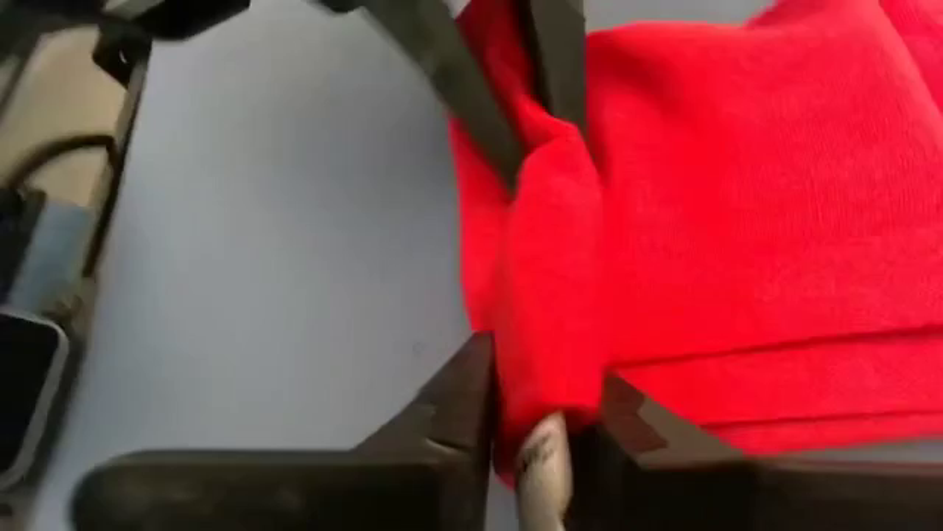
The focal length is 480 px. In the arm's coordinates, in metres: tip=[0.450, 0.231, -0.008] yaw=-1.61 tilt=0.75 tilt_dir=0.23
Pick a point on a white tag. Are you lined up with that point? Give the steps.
White tag: pixel (537, 460)
Where the gripper would land, going straight down: (519, 348)
Error right in the picture ≈ 0.007 m
Error up in the picture ≈ -0.024 m
Picture right, in the arm's axes = (cos(yaw), sin(yaw)) = (cos(-1.61), sin(-1.61)) = (-0.039, -0.999)
Picture up, in the arm's axes = (-sin(yaw), cos(yaw)) = (0.999, -0.039)
Move = error right · picture right + error up · picture up = 0.007 · (-0.039, -0.999) + (-0.024) · (0.999, -0.039) = (-0.024, -0.006) m
Target = tip + move = (0.450, 0.231) + (-0.024, -0.006) = (0.426, 0.225) m
Distance to move = √((-0.024)² + (-0.006)²) = 0.025 m
Lined up (within 0.02 m)? 0.025 ≥ 0.02, so no
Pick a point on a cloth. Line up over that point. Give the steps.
Cloth: pixel (707, 193)
Where the gripper would land, going straight down: (519, 348)
Error right in the picture ≈ 0.046 m
Error up in the picture ≈ 0.035 m
Picture right, in the arm's axes = (cos(yaw), sin(yaw)) = (cos(-1.61), sin(-1.61)) = (-0.039, -0.999)
Picture up, in the arm's axes = (-sin(yaw), cos(yaw)) = (0.999, -0.039)
Move = error right · picture right + error up · picture up = 0.046 · (-0.039, -0.999) + 0.035 · (0.999, -0.039) = (0.033, -0.047) m
Target = tip + move = (0.450, 0.231) + (0.033, -0.047) = (0.483, 0.184) m
Distance to move = √(0.033² + (-0.047)²) = 0.057 m
Lined up to begin with (within 0.02 m)? 0.057 ≥ 0.02, so no
